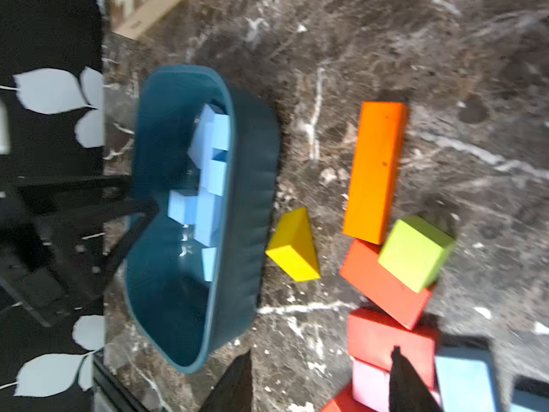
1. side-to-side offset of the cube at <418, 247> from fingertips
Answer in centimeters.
right: 6 centimetres
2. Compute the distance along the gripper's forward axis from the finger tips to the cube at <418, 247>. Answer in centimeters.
8 centimetres
